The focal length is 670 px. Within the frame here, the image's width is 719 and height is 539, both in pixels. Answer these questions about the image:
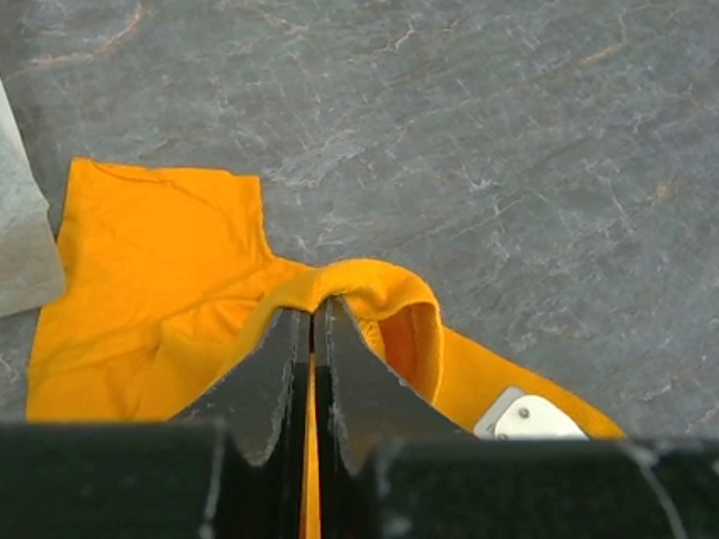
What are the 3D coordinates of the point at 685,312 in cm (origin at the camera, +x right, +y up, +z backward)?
(30.9, -4.0, -65.1)

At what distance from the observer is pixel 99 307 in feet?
1.66

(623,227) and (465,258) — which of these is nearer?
(465,258)

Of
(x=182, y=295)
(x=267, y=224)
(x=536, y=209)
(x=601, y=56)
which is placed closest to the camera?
(x=182, y=295)

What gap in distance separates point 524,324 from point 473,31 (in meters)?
0.33

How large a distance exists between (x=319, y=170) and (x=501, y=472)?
0.58m

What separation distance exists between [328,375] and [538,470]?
0.213ft

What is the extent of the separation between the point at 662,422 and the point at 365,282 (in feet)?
1.76

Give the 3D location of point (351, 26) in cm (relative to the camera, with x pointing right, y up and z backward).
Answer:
(-0.8, 25.5, -68.0)

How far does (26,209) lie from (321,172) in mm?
267

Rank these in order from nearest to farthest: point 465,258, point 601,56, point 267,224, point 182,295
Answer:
point 182,295
point 267,224
point 465,258
point 601,56

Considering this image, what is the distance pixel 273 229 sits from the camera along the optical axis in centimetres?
57.2

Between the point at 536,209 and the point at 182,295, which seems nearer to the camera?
the point at 182,295

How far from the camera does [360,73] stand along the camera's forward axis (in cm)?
65.9

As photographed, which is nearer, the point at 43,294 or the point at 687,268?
the point at 43,294

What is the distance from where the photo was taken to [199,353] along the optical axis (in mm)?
495

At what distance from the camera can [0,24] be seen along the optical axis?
22.68 inches

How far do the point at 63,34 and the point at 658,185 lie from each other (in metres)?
0.61

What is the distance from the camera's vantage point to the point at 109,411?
1.587ft

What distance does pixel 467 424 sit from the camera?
1.801ft

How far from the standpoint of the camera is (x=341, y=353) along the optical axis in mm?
104

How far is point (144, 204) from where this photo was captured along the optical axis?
54.6 cm

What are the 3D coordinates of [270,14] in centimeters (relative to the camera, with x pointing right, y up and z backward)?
(-9.1, 26.1, -65.9)
